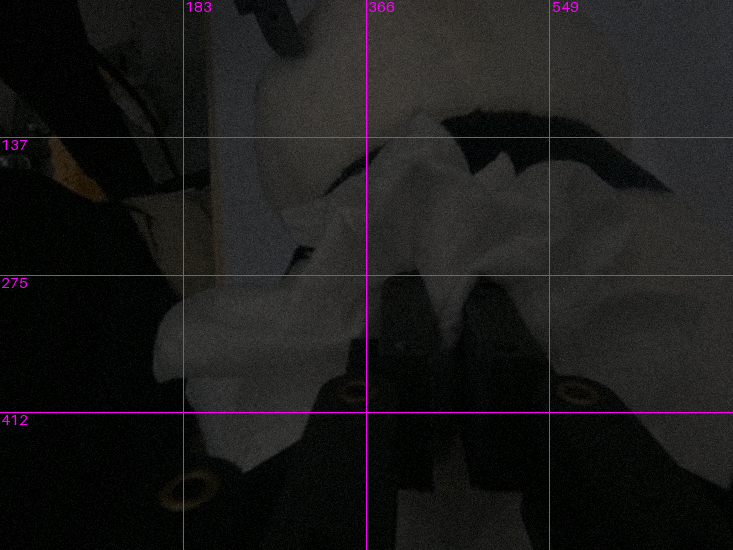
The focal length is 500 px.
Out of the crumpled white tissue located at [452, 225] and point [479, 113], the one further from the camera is point [479, 113].
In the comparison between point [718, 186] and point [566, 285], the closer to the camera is point [566, 285].
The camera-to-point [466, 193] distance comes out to 94 mm.
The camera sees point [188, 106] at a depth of 1249 mm.
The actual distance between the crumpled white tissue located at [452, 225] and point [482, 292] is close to 14 mm.
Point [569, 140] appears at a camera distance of 137 mm.
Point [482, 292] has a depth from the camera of 95 mm.
